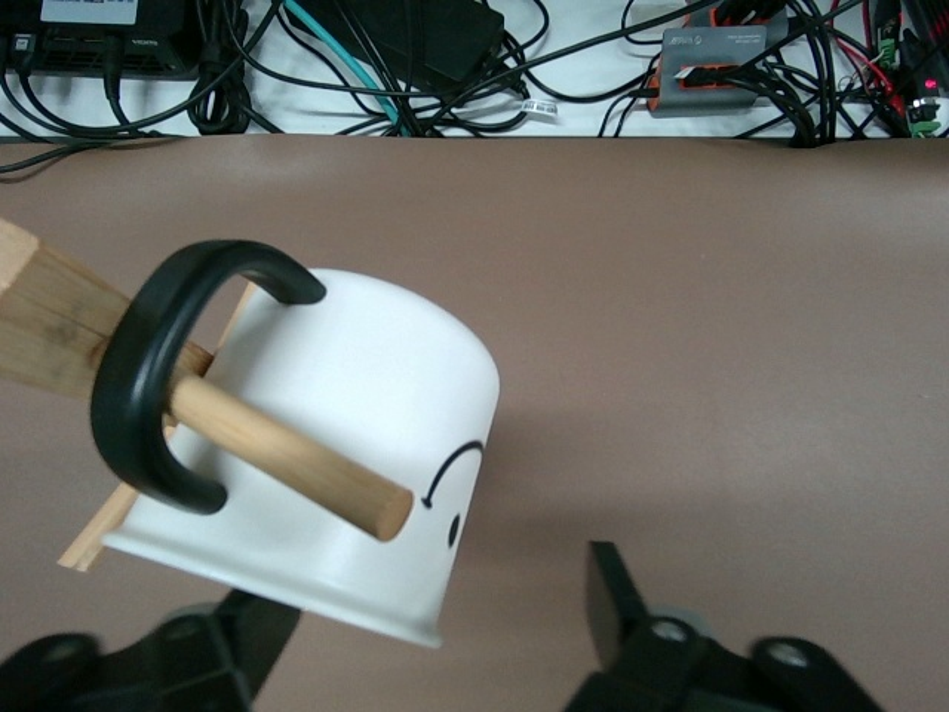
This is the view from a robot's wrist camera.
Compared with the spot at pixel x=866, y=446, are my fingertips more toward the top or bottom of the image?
Bottom
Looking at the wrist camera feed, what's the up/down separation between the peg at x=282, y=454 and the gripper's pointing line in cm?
5.1 up
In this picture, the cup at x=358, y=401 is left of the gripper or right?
left
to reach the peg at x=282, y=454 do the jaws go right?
No
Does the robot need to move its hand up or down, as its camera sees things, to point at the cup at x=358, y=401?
up
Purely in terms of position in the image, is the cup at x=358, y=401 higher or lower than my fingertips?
Higher
